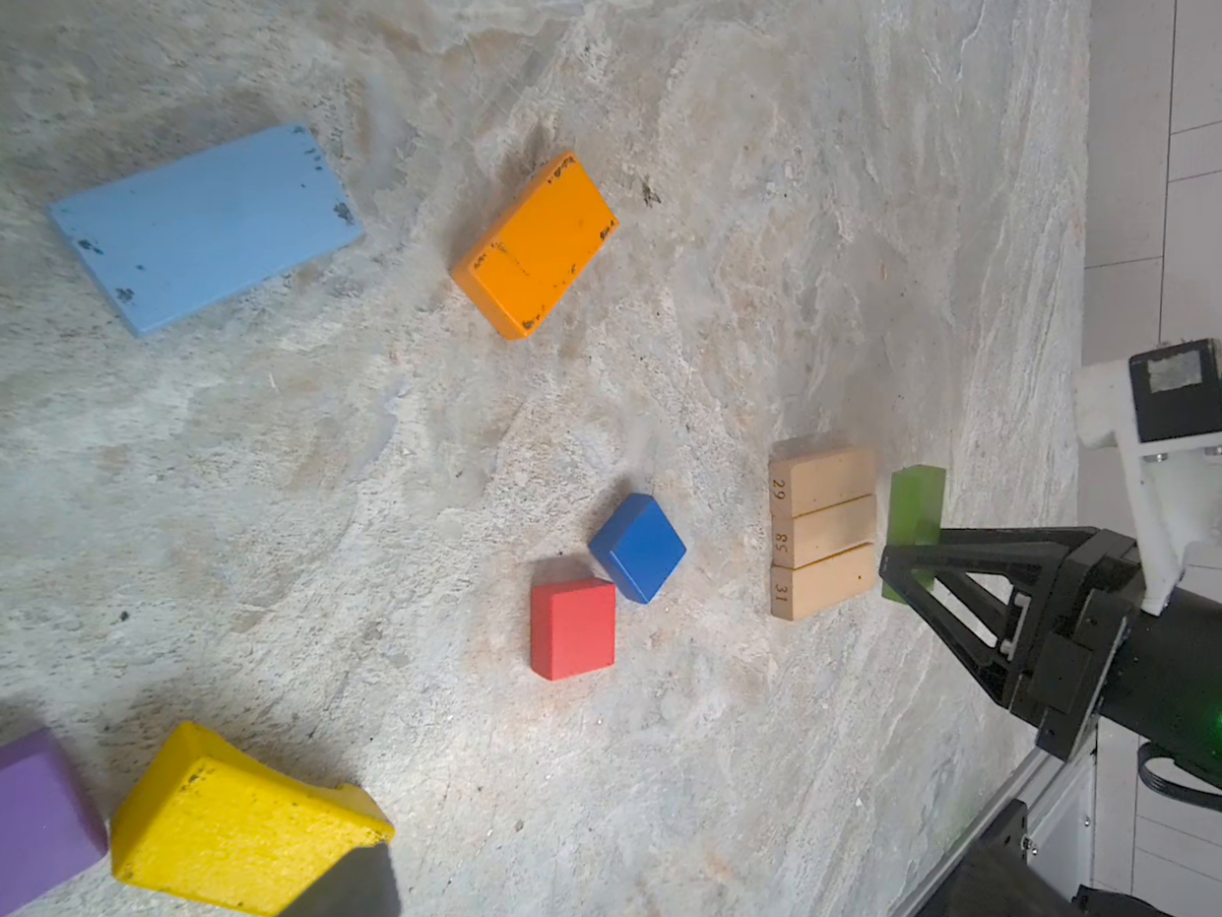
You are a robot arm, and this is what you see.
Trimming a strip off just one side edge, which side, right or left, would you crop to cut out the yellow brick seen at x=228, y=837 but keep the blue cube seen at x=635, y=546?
left
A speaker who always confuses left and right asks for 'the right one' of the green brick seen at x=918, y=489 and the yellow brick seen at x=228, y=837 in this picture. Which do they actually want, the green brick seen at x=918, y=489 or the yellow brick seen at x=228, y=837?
the yellow brick
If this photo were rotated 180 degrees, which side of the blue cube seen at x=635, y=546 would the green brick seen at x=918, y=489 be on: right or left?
left
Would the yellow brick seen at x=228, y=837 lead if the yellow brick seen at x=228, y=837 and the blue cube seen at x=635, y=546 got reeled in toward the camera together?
yes
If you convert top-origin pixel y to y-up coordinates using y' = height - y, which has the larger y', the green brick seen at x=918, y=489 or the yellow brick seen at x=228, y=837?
the green brick
